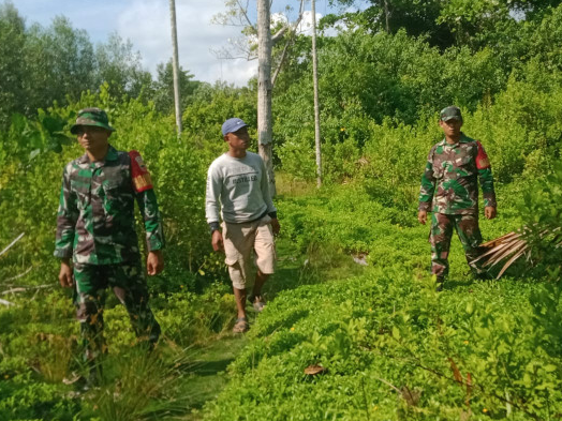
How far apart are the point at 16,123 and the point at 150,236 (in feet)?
7.58

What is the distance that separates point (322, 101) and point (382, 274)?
15.3 meters

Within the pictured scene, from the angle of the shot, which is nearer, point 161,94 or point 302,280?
point 302,280

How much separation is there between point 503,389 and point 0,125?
21191mm

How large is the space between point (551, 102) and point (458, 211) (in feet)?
34.6

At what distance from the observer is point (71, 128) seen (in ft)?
14.4

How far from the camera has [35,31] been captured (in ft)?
107

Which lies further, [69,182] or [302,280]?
[302,280]

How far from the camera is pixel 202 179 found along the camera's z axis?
7.14 meters

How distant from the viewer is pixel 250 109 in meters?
25.6

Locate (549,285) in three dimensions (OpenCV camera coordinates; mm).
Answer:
(1041, 289, 2116)

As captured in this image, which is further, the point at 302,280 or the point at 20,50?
the point at 20,50

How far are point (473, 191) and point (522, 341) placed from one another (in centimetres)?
354

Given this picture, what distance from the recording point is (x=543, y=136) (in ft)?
46.0

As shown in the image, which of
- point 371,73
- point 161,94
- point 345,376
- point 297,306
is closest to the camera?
point 345,376

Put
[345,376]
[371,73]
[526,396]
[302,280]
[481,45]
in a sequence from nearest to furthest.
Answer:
[526,396] → [345,376] → [302,280] → [371,73] → [481,45]

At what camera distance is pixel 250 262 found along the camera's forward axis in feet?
19.8

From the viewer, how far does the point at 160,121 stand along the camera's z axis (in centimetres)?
767

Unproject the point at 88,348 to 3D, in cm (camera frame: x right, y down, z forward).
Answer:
(-151, 108, 446)

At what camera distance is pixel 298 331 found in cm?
489

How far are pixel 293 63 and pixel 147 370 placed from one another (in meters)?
25.0

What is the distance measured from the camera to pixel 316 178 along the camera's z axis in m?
16.1

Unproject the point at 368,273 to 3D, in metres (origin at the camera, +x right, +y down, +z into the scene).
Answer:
(1.04, 0.75, 6.58)
